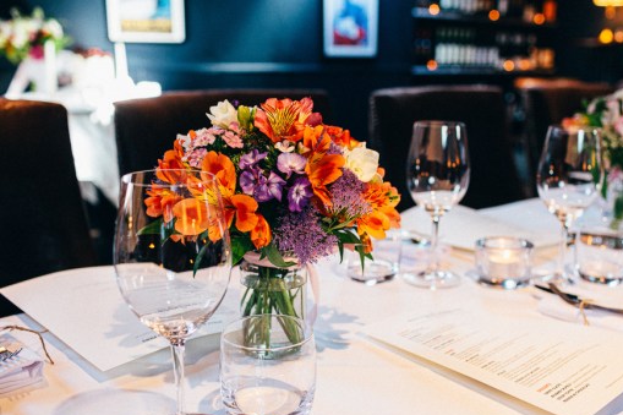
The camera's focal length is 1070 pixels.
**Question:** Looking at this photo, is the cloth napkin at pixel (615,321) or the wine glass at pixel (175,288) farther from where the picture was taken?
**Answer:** The cloth napkin.

